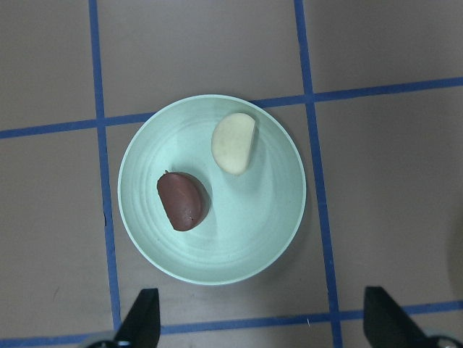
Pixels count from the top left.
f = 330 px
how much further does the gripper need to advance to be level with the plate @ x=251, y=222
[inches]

8.3 in.

